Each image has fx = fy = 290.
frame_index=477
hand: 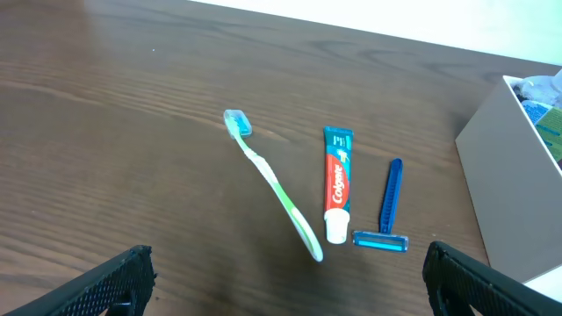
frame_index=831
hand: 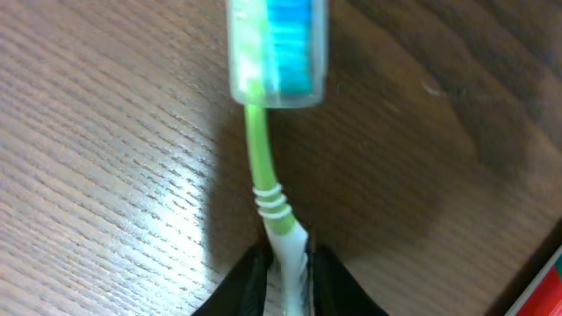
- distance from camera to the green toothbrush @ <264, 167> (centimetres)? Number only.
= 8.8
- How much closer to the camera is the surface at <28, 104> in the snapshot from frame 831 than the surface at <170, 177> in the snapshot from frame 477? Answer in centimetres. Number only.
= 18.6
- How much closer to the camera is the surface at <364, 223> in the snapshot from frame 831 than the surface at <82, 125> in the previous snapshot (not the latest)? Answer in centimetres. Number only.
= 21.3
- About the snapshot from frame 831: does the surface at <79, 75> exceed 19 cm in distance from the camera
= Nope.
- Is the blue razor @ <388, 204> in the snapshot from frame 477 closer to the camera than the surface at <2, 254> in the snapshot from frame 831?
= Nope.
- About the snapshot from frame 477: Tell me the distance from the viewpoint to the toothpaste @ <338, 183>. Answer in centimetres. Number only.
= 26.3
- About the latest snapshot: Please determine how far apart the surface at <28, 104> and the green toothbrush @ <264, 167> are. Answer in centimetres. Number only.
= 7.5
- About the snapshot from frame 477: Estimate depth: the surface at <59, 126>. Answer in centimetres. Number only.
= 30.3
